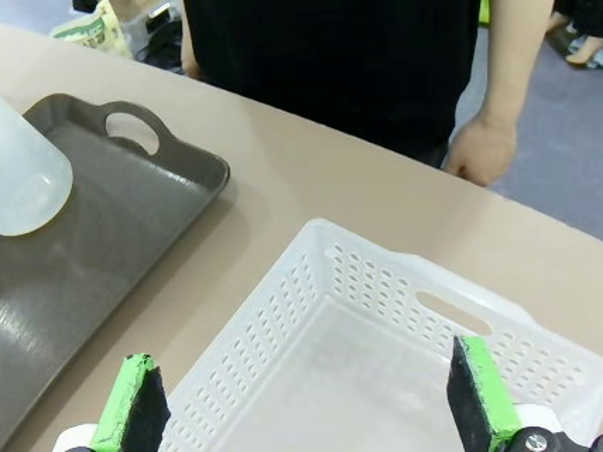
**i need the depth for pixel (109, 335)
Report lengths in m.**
0.376

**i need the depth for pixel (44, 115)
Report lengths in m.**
0.519

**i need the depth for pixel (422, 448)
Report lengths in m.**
0.307

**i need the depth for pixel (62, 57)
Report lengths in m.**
0.632

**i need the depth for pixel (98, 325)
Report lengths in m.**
0.357

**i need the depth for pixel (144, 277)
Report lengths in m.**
0.392

